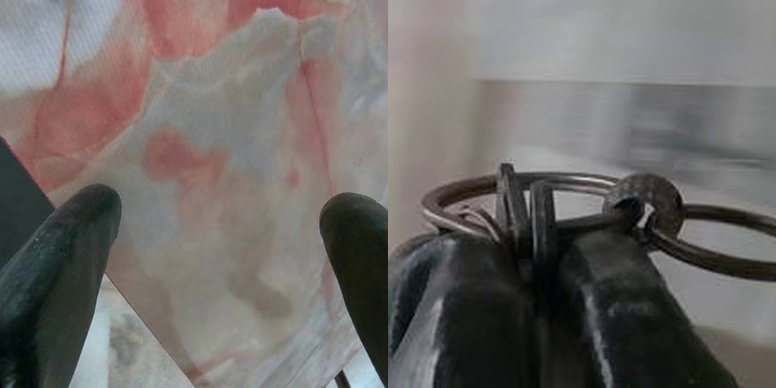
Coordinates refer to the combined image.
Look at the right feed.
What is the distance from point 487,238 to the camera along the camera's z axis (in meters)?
0.09

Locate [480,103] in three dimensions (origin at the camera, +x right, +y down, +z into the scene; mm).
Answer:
(-30, -26, 212)

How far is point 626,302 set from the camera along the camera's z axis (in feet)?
0.23

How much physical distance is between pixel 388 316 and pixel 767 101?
113 mm

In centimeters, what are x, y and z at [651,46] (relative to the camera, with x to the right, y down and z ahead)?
(1.7, -3.7, 18.5)

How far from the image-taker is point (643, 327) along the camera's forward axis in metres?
0.07

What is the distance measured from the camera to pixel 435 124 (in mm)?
221

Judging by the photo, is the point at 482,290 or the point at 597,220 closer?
the point at 482,290

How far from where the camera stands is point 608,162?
0.633ft

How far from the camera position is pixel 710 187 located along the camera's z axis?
7.05 inches

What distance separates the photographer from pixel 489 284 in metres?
0.07

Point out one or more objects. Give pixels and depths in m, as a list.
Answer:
- keys [563,226]: 0.093 m

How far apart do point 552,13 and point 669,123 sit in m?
0.04

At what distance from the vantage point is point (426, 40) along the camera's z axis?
0.719ft

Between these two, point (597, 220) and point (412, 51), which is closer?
point (597, 220)

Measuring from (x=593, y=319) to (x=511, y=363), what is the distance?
0.01 m

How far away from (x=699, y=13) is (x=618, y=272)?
0.381ft

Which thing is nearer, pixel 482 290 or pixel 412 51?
pixel 482 290
